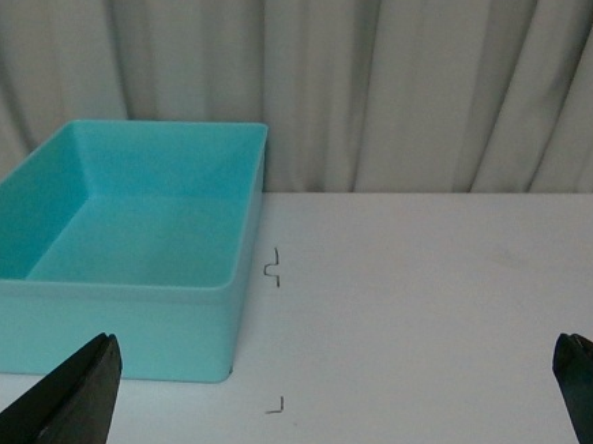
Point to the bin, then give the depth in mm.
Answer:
x=102, y=247, 570 millimetres
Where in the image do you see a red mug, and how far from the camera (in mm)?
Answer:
The camera can't see the red mug from here.
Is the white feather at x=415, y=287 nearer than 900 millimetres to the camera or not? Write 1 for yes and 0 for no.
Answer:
This image doesn't seem to have a white feather in it.
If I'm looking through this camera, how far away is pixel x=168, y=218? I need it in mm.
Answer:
~622 millimetres.
